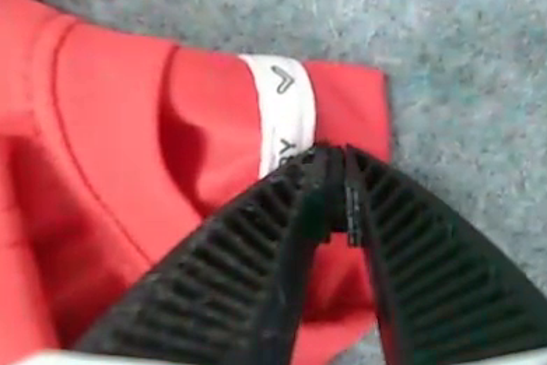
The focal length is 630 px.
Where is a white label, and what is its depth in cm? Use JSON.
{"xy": [283, 111], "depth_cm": 12.2}
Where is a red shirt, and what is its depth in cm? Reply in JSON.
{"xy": [105, 119], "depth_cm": 12.1}
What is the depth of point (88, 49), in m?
0.120
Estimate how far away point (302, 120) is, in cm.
12.3
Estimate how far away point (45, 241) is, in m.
0.125
